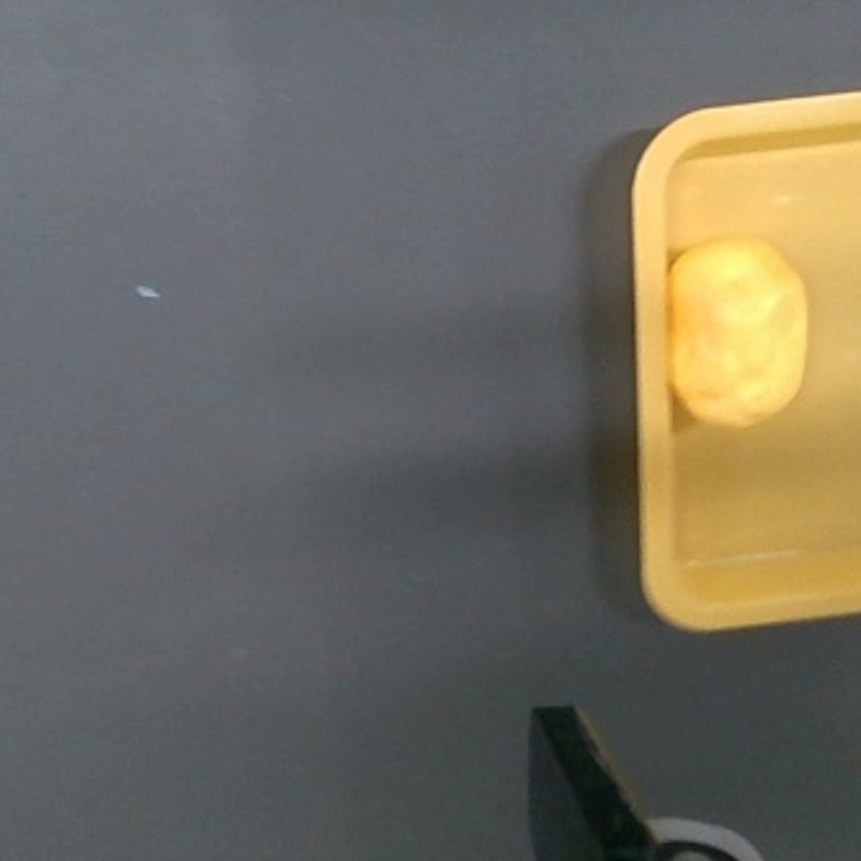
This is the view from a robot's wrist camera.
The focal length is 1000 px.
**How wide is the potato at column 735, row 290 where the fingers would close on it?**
6.1 centimeters

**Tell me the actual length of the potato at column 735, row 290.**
8.9 centimeters

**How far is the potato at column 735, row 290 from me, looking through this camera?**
46.1 centimeters

